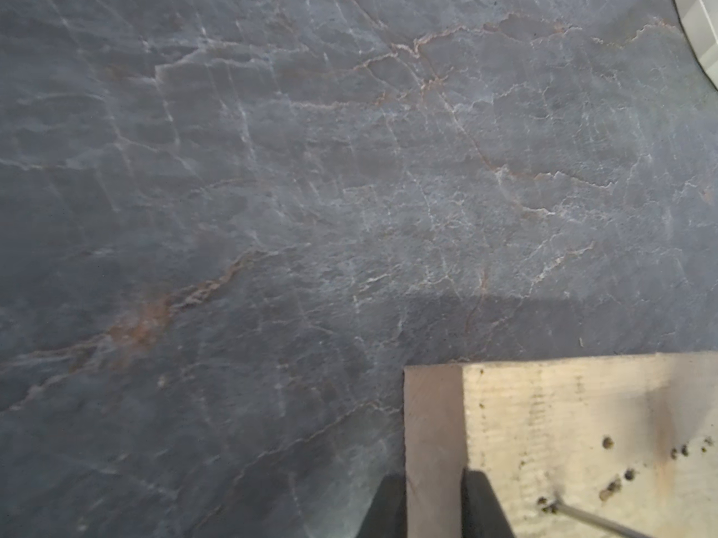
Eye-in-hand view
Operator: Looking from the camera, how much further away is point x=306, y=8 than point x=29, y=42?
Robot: about 3.5 cm
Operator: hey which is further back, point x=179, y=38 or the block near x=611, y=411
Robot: point x=179, y=38
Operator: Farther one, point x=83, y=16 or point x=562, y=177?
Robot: point x=562, y=177
